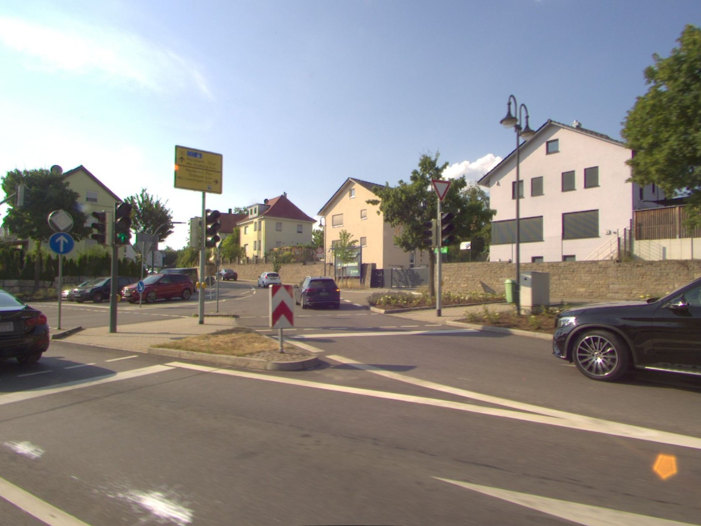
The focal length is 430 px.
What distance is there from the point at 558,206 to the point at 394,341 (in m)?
26.1

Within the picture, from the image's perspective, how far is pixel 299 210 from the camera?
68407 millimetres

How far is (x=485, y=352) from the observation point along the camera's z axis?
8526 millimetres

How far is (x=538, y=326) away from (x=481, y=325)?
5.34ft

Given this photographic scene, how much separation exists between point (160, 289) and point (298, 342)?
61.9ft

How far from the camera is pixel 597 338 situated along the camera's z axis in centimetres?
615

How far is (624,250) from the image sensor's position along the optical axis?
24.5 meters

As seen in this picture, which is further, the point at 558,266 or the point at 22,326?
the point at 558,266

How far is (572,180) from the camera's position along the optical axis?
1204 inches

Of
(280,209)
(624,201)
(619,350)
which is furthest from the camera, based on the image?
(280,209)

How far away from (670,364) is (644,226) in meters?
24.3

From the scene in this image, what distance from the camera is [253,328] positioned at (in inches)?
467

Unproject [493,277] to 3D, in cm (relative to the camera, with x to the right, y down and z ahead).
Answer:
(979, 95, 2945)

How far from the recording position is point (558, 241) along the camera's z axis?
102ft

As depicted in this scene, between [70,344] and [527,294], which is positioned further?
[527,294]

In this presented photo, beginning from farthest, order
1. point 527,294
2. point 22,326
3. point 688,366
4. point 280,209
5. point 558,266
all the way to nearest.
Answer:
point 280,209 → point 558,266 → point 527,294 → point 22,326 → point 688,366

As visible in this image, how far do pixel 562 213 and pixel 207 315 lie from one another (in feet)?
85.0

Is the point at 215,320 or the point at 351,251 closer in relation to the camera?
the point at 215,320

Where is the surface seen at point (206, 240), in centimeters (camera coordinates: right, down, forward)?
(-450, -67, 1339)

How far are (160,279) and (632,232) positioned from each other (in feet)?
93.0

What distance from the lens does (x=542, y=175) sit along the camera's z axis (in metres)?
32.1

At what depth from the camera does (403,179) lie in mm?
22036

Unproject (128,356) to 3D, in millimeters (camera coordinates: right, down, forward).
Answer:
(-4355, 1751, 8384)
